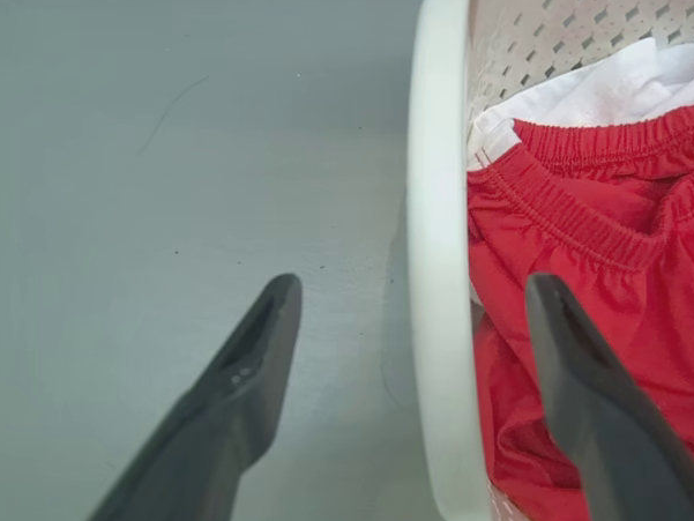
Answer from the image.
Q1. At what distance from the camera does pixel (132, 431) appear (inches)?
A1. 10.4 in

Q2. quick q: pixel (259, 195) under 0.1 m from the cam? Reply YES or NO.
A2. NO

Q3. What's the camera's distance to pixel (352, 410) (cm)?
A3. 25.9 cm

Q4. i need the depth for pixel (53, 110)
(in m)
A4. 0.289 m

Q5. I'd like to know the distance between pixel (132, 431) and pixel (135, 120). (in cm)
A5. 14.7 cm

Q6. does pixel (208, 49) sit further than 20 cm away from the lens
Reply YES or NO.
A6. YES

